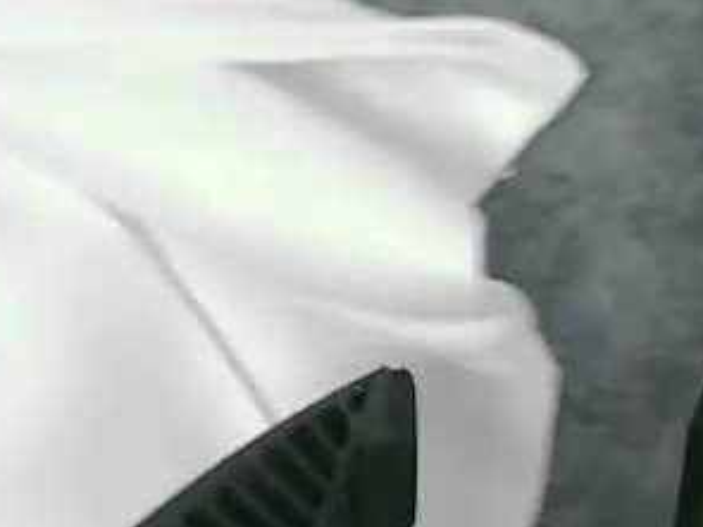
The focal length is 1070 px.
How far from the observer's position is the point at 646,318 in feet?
0.496

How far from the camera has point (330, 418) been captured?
121 mm

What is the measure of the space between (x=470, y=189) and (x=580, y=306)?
0.023 m

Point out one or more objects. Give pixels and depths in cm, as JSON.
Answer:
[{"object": "white shirt", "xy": [63, 253], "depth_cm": 13.9}]

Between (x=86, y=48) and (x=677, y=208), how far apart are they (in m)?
0.085

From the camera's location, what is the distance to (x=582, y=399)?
148 mm

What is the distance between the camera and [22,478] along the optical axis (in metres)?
0.135

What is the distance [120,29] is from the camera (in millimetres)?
143

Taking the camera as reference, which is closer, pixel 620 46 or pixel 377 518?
pixel 377 518

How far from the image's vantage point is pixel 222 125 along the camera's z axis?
0.470 feet

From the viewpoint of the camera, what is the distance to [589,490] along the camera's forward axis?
0.481ft

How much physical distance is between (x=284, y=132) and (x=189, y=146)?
0.041 ft

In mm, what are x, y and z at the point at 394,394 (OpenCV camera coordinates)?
(5, 15, 122)

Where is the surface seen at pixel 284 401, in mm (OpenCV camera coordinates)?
(-9, 18, 142)

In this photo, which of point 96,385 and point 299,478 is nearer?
point 299,478

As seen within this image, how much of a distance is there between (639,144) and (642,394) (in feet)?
0.120

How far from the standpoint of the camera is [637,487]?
148 millimetres

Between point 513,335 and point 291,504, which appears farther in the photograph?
point 513,335
